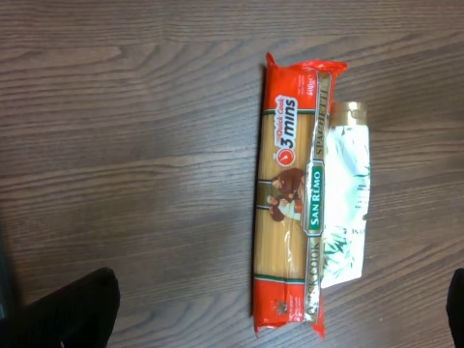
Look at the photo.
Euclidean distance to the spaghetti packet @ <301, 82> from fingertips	0.273 metres
